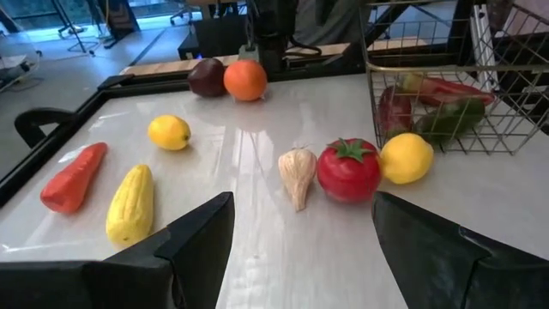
Tell me whether the jaws would still fall short of the red tomato once pushed 10 centimeters along their axis. Answer yes or no.
Answer:
Yes.
Is the gap between the fingertips and the white garlic smaller than 8 centimeters? Answer yes or no.
Answer:
No.
Relative to my gripper, is the red tomato on the left or the right?
Answer:
Right.
Find the depth of the yellow lemon.
Answer:
Roughly 29.6 centimeters.
